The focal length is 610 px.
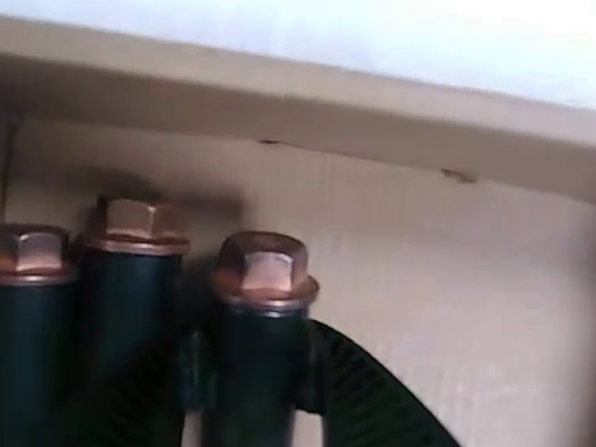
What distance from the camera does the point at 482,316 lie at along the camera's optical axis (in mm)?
145

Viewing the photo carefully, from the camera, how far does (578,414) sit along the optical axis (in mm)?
149

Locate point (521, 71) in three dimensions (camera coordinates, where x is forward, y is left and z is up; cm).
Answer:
(14.6, -5.2, 3.5)

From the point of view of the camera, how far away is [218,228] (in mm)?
137

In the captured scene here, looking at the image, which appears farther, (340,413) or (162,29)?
(162,29)

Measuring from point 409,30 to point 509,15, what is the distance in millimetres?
24

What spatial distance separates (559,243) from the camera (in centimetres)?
14.7

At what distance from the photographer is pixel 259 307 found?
0.110 meters

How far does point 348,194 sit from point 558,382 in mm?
67

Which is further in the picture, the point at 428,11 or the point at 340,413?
the point at 428,11

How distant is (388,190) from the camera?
0.464 ft

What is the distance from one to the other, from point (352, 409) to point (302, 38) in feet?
0.269

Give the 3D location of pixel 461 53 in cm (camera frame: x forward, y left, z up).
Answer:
(14.4, -3.7, 3.9)

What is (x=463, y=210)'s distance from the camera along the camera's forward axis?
0.144 m

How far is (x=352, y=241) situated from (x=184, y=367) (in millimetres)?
49

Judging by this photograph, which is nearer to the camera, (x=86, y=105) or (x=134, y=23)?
(x=86, y=105)

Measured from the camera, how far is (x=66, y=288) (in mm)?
116

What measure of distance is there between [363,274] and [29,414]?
0.076 m

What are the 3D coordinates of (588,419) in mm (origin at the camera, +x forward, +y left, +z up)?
(149, -69, -47)

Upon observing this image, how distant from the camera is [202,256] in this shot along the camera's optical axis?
13.7 centimetres

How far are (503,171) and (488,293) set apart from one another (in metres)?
0.032
